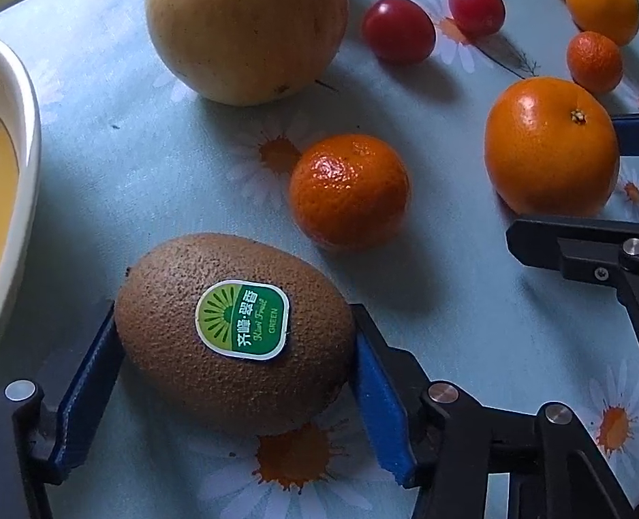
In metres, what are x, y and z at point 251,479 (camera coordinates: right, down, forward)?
(-0.017, 0.067, 0.113)

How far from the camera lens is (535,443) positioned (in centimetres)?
7.2

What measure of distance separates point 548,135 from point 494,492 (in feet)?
0.389

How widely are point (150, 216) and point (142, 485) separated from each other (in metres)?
0.090

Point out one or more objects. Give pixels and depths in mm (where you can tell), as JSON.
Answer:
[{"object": "kiwi", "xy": [236, 329], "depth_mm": 90}, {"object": "yellow duck plate", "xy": [17, 167]}]

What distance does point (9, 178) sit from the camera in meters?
0.122

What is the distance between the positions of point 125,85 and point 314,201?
103 millimetres

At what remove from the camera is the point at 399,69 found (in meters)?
0.175

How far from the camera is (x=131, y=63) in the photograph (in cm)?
15.7

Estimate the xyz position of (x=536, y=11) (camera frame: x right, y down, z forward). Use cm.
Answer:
(15.4, -15.2, 21.7)

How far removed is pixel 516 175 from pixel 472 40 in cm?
10.6

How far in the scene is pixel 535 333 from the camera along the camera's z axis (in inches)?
5.54

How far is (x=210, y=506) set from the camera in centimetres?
10.8

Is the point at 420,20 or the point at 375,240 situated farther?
the point at 420,20

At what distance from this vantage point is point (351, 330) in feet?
0.348

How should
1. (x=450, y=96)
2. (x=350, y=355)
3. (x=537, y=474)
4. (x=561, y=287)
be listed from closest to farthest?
1. (x=537, y=474)
2. (x=350, y=355)
3. (x=561, y=287)
4. (x=450, y=96)

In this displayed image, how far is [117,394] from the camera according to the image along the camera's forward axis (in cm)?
11.4

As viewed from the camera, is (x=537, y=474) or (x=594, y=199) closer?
(x=537, y=474)
